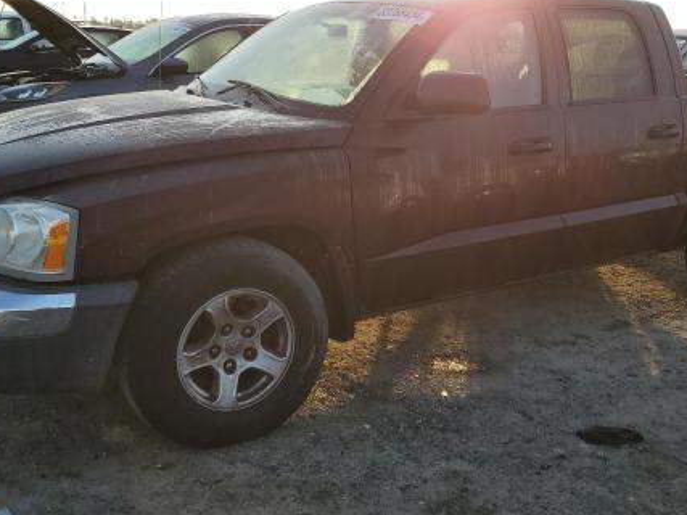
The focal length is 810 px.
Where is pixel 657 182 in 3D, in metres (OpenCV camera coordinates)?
(1.77, -0.42, 4.48)

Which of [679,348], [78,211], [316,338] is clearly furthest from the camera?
[679,348]

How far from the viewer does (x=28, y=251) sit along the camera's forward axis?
282 cm

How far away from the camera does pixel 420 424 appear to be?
3.55 meters

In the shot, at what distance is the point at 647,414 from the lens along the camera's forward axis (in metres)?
3.70

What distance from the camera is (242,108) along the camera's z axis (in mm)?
3643

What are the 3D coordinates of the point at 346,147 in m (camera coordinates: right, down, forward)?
(0.01, -0.46, 3.35)

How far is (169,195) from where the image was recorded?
2.93m

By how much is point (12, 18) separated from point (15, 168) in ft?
56.3

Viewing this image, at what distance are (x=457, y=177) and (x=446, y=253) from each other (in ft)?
1.16

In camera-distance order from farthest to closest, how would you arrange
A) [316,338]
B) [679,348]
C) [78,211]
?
1. [679,348]
2. [316,338]
3. [78,211]

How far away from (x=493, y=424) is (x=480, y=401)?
0.23 m

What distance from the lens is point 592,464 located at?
3.25 metres

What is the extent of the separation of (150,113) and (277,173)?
0.75 meters

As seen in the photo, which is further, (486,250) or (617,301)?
(617,301)

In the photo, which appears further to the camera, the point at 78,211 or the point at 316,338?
the point at 316,338

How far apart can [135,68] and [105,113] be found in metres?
4.27

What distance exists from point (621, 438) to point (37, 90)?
6.21m

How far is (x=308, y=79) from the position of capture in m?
3.80

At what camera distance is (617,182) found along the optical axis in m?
4.29

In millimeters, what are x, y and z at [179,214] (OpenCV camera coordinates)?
(-598, -156, 2955)

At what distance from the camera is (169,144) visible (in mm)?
3034

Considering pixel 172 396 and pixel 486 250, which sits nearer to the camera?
pixel 172 396
